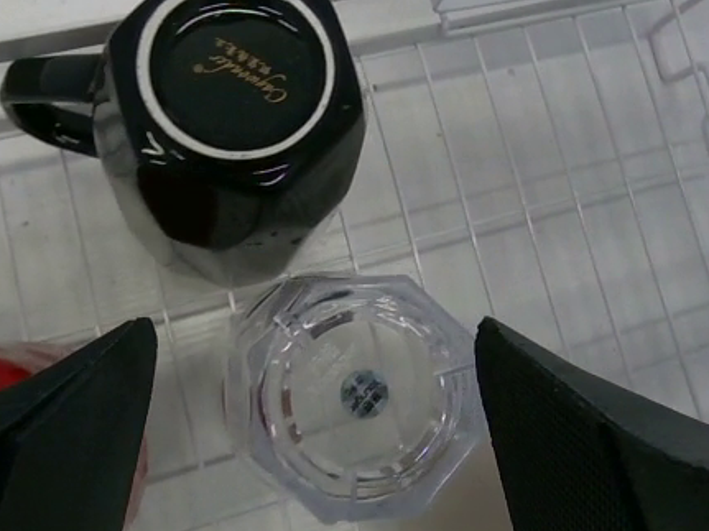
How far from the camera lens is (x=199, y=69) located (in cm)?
14.9

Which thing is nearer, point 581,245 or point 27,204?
point 27,204

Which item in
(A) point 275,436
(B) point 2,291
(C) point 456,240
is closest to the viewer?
(A) point 275,436

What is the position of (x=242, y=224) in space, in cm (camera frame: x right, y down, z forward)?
(-2.8, -1.0, 16.2)

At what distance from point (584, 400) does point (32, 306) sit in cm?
25.1

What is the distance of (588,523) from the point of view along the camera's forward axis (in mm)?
91

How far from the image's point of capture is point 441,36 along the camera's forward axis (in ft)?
0.934

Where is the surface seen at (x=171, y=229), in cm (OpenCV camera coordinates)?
(-4.8, -1.0, 16.8)

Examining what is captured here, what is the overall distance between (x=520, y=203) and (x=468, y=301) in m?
0.059

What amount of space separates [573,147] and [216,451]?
235 millimetres

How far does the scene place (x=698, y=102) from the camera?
363 millimetres

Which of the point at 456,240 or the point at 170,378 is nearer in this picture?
the point at 170,378

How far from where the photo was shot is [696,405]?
1.109ft

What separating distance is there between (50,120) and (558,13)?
0.730ft

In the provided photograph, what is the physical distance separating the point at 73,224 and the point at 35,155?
37mm

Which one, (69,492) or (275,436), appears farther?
(275,436)

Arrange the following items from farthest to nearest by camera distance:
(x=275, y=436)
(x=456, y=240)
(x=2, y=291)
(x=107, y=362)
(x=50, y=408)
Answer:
(x=456, y=240) > (x=2, y=291) > (x=275, y=436) > (x=107, y=362) > (x=50, y=408)

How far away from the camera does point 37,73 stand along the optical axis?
18.7 centimetres

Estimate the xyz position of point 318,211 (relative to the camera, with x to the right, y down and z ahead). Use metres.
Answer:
(-0.010, -0.015, 0.175)

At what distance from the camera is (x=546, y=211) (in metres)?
0.336

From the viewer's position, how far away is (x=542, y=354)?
0.123m

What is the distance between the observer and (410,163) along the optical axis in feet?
1.060

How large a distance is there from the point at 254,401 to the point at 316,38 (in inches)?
3.62
